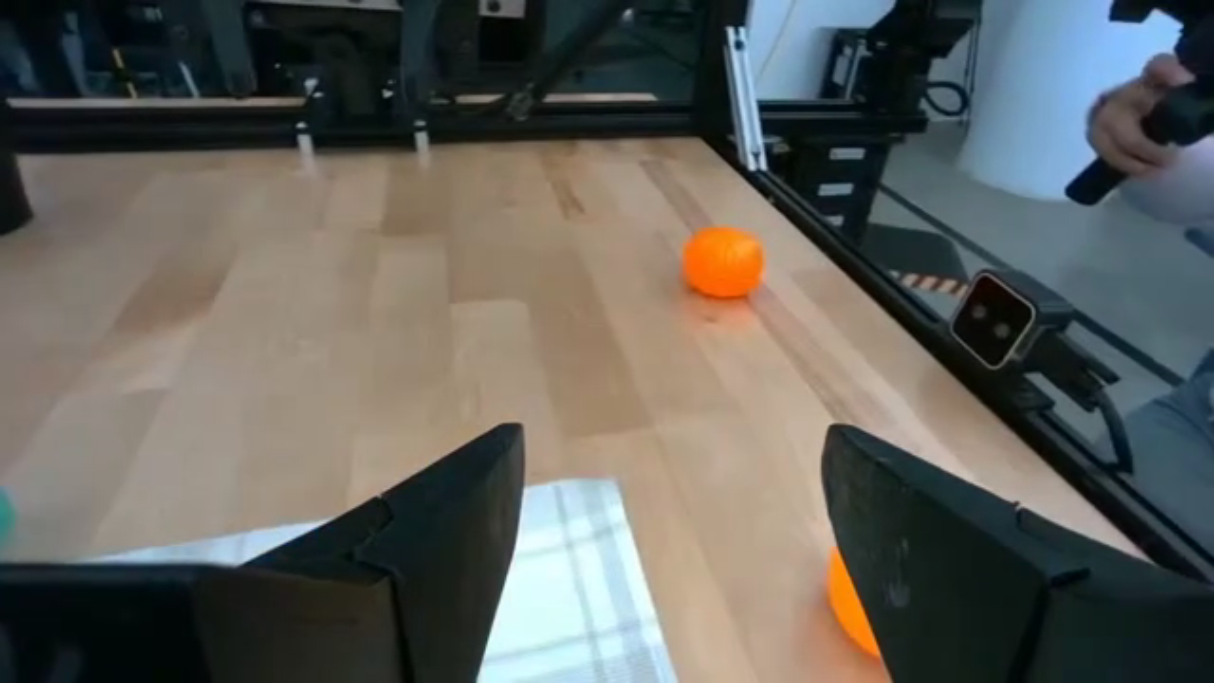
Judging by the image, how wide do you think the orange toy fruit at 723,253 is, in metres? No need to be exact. About 0.05 metres
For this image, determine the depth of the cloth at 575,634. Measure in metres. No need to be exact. About 0.21 metres
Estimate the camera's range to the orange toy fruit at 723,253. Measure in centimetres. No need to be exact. About 39 centimetres
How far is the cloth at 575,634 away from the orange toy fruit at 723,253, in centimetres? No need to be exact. About 26 centimetres
